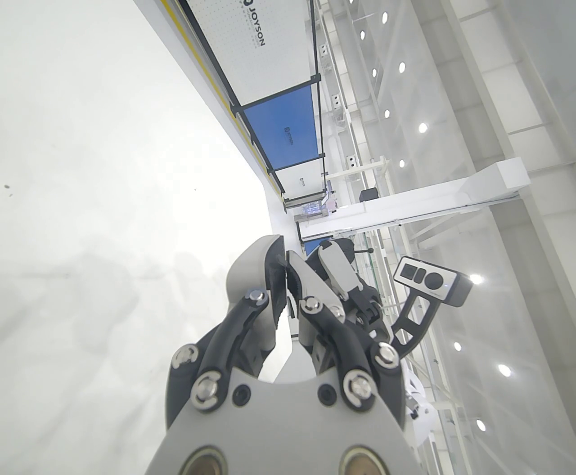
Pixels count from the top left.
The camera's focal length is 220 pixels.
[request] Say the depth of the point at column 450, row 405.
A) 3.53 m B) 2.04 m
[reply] A
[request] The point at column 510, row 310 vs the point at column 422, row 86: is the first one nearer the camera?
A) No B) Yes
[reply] B
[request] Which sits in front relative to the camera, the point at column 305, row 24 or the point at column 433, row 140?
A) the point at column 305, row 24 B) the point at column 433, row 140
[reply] A
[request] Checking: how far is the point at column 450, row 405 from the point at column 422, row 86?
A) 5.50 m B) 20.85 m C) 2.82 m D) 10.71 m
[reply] A
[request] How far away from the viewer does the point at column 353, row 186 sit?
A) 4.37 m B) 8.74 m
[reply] A
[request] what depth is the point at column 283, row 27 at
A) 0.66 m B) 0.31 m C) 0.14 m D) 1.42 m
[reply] D
